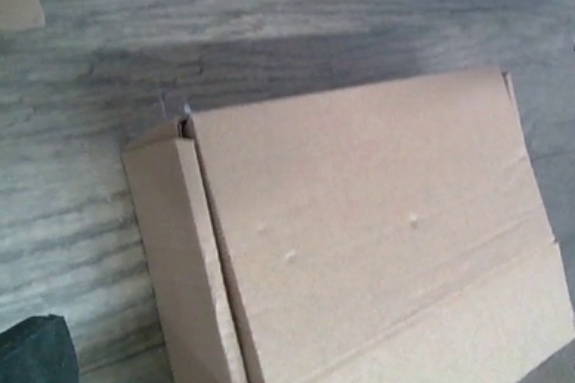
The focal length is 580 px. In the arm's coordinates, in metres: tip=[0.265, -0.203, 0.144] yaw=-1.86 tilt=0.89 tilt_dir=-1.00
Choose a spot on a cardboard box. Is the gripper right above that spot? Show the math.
Cardboard box: pixel (352, 249)
Going straight down, the gripper lands at: (80, 299)
Error right in the image ≈ 0.074 m
Error up in the image ≈ 0.017 m
Image right, in the arm's axes = (cos(yaw), sin(yaw)) = (cos(-1.86), sin(-1.86)) = (-0.285, -0.958)
Image up, in the arm's axes = (-sin(yaw), cos(yaw)) = (0.958, -0.285)
Move = error right × image right + error up × image up = 0.074 × (-0.285, -0.958) + 0.017 × (0.958, -0.285) = (-0.005, -0.076) m
Target = tip + move = (0.265, -0.203) + (-0.005, -0.076) = (0.260, -0.279) m
Distance to move = √((-0.005)² + (-0.076)²) = 0.076 m
Lined up (within 0.02 m)? 0.076 ≥ 0.02, so no
